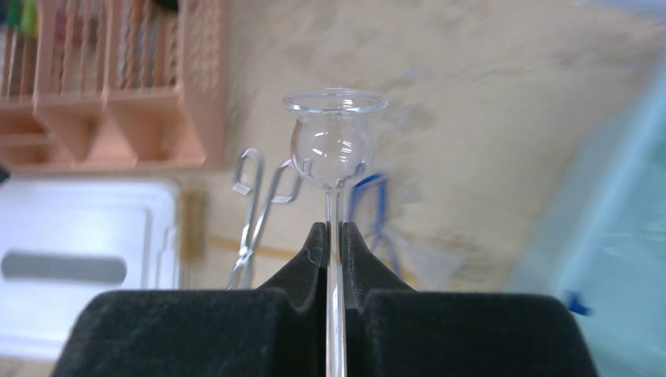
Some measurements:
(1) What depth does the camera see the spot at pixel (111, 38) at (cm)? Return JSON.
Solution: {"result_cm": 36.5}
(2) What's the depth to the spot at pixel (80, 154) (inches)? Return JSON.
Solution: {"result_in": 15.5}
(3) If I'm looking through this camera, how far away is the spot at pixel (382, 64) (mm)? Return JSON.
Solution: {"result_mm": 388}
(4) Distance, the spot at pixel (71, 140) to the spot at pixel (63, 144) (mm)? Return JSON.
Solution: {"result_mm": 12}
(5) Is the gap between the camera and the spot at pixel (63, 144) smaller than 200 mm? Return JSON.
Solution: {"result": false}
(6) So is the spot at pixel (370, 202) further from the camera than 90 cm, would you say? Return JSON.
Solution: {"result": false}
